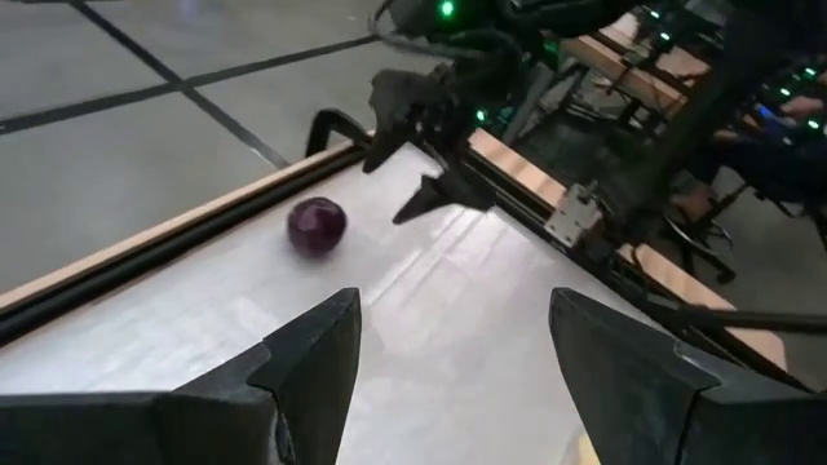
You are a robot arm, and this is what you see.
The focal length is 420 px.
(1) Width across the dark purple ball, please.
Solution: Probably around 6.2 cm.
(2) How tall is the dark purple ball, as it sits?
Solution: Its top is 5.5 cm up.
